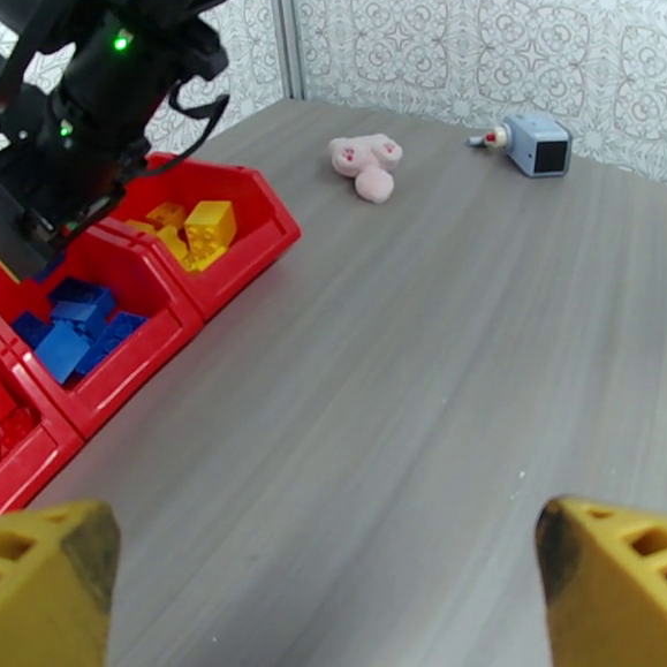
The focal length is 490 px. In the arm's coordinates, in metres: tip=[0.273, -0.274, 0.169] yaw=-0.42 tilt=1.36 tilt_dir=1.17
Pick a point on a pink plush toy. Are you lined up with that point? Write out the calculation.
Pink plush toy: at (366, 159)
Spot straight below the gripper: (352, 645)
Error right in the picture ≈ 0.042 m
Error up in the picture ≈ 0.429 m
Picture right, in the arm's axes = (cos(yaw), sin(yaw)) = (cos(-0.42), sin(-0.42)) = (0.913, -0.408)
Picture up, in the arm's axes = (-sin(yaw), cos(yaw)) = (0.408, 0.913)
Move = error right × picture right + error up × picture up = 0.042 × (0.913, -0.408) + 0.429 × (0.408, 0.913) = (0.213, 0.375) m
New position = tip + move = (0.273, -0.274) + (0.213, 0.375) = (0.486, 0.101) m
Distance to move = √(0.213² + 0.375²) = 0.431 m
Lined up (within 0.02 m)? 0.431 ≥ 0.02, so no
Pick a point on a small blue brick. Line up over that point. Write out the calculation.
Small blue brick: at (62, 349)
Spot straight below the gripper: (352, 645)
Error right in the picture ≈ -0.198 m
Error up in the picture ≈ 0.182 m
Picture right, in the arm's axes = (cos(yaw), sin(yaw)) = (cos(-0.42), sin(-0.42)) = (0.913, -0.408)
Picture up, in the arm's axes = (-sin(yaw), cos(yaw)) = (0.408, 0.913)
Move = error right × picture right + error up × picture up = -0.198 × (0.913, -0.408) + 0.182 × (0.408, 0.913) = (-0.107, 0.247) m
New position = tip + move = (0.273, -0.274) + (-0.107, 0.247) = (0.166, -0.027) m
Distance to move = √((-0.107)² + 0.247²) = 0.269 m
Lined up to begin with (within 0.02 m)? 0.269 ≥ 0.02, so no
